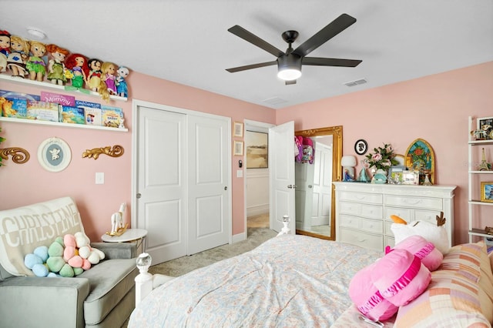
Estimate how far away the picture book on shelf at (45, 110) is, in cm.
226.4
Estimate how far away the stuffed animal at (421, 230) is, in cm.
135.3
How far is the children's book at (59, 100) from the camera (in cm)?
235.7
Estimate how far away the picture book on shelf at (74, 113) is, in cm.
243.4
